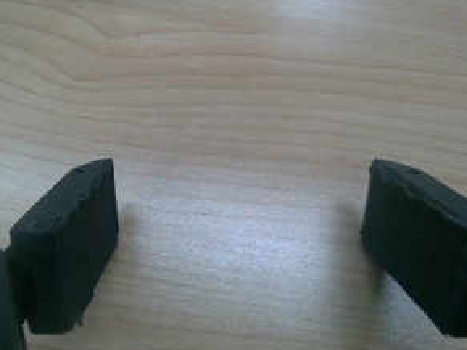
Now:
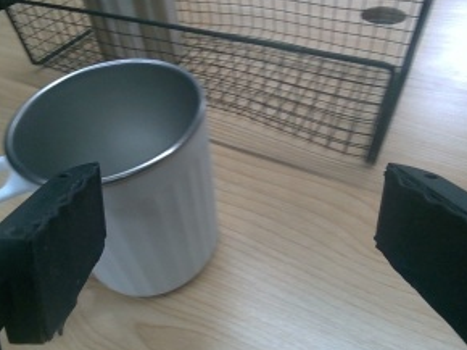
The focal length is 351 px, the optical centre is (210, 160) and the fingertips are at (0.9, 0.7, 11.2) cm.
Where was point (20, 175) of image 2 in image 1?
out of view
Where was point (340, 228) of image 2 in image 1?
[35, 55]
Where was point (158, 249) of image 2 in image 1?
out of view
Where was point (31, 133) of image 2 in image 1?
out of view
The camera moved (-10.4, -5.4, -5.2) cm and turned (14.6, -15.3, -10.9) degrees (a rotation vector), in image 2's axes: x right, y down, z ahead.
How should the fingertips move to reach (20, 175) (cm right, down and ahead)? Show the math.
Same point in image 1: out of view, so can't triangulate
Depth ~ 13.6 cm
Right of the camera = (x - centre x) * depth / focal length = (20 - 210) * 13.6 / 351 = -7.4 cm
Down from the camera = (y - centre y) * depth / focal length = (175 - 160) * 13.6 / 351 = 0.6 cm
Offset = (right, down, depth) - fingertips = (-7.4, 0.6, 13.6) - (0.9, 0.7, 11.2) = (-8.3, -0.1, 2.4) cm
If I closed now, would that point be between the fingertips? no
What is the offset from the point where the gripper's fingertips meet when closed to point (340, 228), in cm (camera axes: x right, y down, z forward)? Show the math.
Same point in image 1: (35, 55)
Lens distortion: small
Corrected for the turn = (35, 55) rotated by (-14.6, 15.3, 10.9) degrees = (157, 133)
Disparity in x = 157 - 340 = -183 px
Pixels from centre = 157 - 210 = -53 px
Depth = (focal length * move right - pixels from centre * move ahead) / disparity = (351 * (-10.4) - (-53) * (-5.2)) / (-183) = (-3650.4 - 275.6) / (-183) = -3926 / (-183) = 21.5 cm
Right of the camera = (x - centre x) * depth / focal length = (340 - 210) * 21.5 / 351 = 8.0 cm
Down from the camera = (y - centre y) * depth / focal length = (228 - 160) * 21.5 / 351 = 4.2 cm
Offset = (right, down, depth) - fingertips = (8.0, 4.2, 21.5) - (0.9, 0.7, 11.2) = (7.1, 3.5, 10.3) cm
If I closed now, would that point be between the fingertips? no
